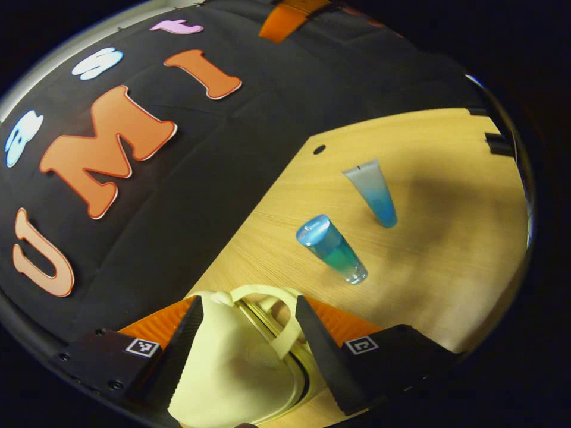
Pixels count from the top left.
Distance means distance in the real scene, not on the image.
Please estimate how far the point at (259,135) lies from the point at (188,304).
760mm
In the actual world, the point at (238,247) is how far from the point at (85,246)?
551mm
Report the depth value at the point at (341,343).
75mm
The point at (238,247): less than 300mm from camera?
nope
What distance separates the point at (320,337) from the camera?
88mm
